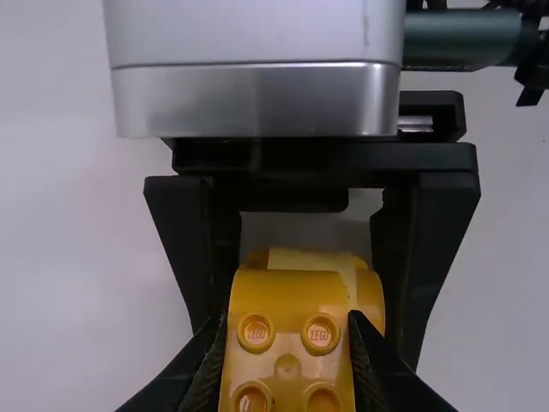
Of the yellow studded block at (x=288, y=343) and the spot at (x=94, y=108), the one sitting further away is the spot at (x=94, y=108).
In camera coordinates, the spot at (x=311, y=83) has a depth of 56 mm.
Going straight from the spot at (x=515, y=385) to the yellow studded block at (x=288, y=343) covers 114 mm.
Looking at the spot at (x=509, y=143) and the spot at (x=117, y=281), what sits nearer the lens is the spot at (x=117, y=281).
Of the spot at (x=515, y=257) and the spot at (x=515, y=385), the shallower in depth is the spot at (x=515, y=385).
